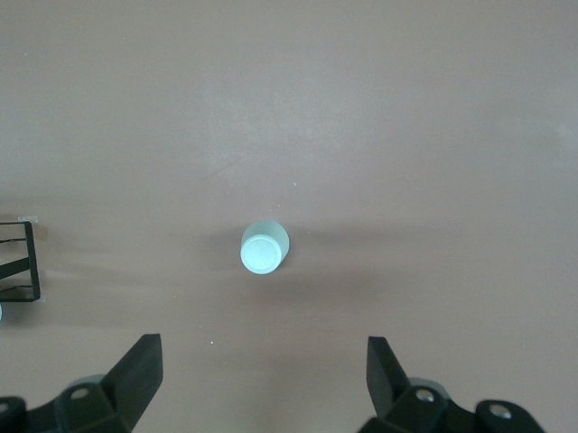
1. Would a 20 centimetres advance of the TCP along its approach vector fall short of the sage green cup @ <263, 248>?
a: No b: Yes
b
2. What's the horizontal offset of the sage green cup @ <263, 248> from the tool tip in this view?
a: left by 2.5 centimetres b: right by 2.5 centimetres
a
